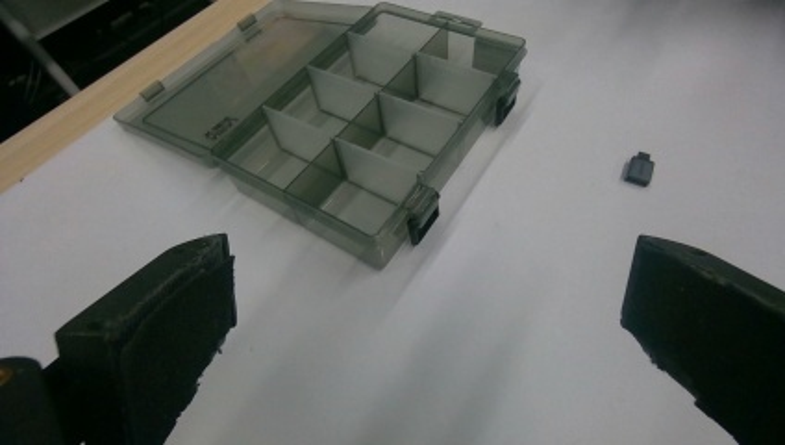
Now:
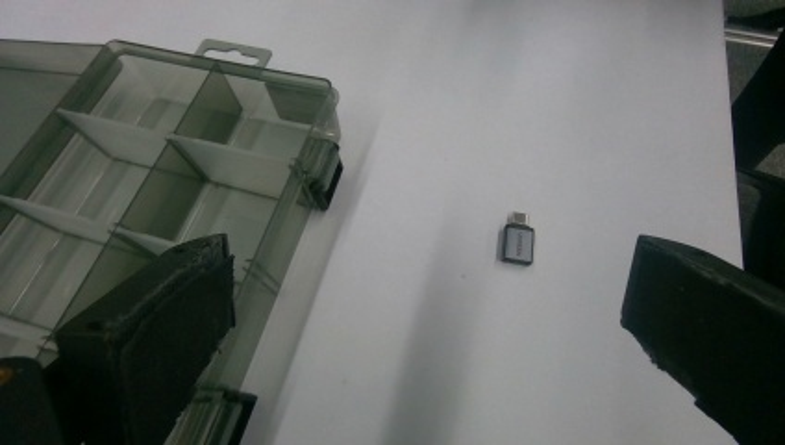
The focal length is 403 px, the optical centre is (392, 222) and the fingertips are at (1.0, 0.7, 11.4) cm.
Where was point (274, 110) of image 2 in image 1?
[471, 62]
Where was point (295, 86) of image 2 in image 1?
[497, 42]
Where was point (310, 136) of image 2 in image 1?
[503, 71]
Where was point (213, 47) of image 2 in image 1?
[443, 16]
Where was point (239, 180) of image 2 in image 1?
[443, 96]
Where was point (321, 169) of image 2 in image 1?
[507, 91]
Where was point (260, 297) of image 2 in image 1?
[446, 165]
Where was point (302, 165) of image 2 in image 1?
[498, 84]
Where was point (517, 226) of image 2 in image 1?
[642, 158]
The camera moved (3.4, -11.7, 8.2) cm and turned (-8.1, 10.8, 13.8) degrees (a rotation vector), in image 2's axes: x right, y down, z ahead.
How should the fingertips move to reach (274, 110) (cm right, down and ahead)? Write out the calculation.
In image 1: (471, 62)
Lens distortion: small
Corrected for the turn = (471, 62) rotated by (8.1, -10.8, -13.8) degrees = (348, -12)
Disparity in y = -12 - 110 = -122 px
Pixels from centre = -12 - 222 = -234 px
Depth = (focal length × move down - pixels from centre × move ahead) / disparity = (403 × (-11.7) - (-234) × 8.2) / (-122) = (-4715.1 - (-1918.8)) / (-122) = -2796.3 / (-122) = 22.9 cm
Right of the camera = (x - centre x) × depth / focal length = (274 - 392) × 22.9 / 403 = -6.7 cm
Down from the camera = (y - centre y) × depth / focal length = (110 - 222) × 22.9 / 403 = -6.4 cm
From the fingertips = (right, down, depth) - fingertips = (-6.7, -6.4, 22.9) - (1.0, 0.7, 11.4) = (-7.7, -7.1, 11.5) cm
Between the fingers? no
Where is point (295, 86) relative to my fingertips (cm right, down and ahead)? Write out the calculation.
In image 1: (497, 42)
Lens distortion: small
Corrected for the turn = (497, 42) rotated by (8.1, -10.8, -13.8) degrees = (369, -39)
Disparity in y = -39 - 86 = -125 px
Pixels from centre = -39 - 222 = -261 px
Depth = (focal length × move down - pixels from centre × move ahead) / disparity = (403 × (-11.7) - (-261) × 8.2) / (-125) = (-4715.1 - (-2140.2)) / (-125) = -2574.9 / (-125) = 20.6 cm
Right of the camera = (x - centre x) × depth / focal length = (295 - 392) × 20.6 / 403 = -5.0 cm
Down from the camera = (y - centre y) × depth / focal length = (86 - 222) × 20.6 / 403 = -7.0 cm
From the fingertips = (right, down, depth) - fingertips = (-5.0, -7.0, 20.6) - (1.0, 0.7, 11.4) = (-6.0, -7.7, 9.2) cm
Between the fingers? no
